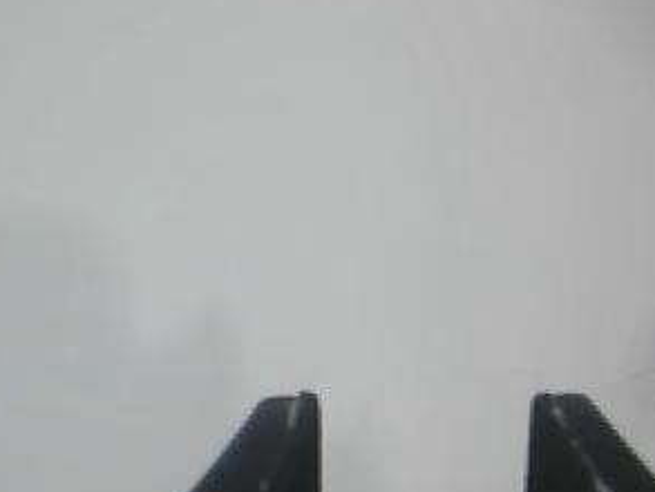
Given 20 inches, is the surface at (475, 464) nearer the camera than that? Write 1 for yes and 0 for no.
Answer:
1
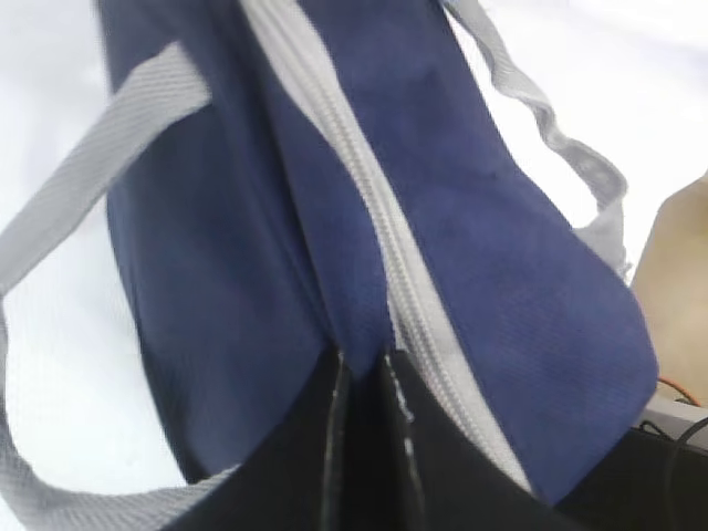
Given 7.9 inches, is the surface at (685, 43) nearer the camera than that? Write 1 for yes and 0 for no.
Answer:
0
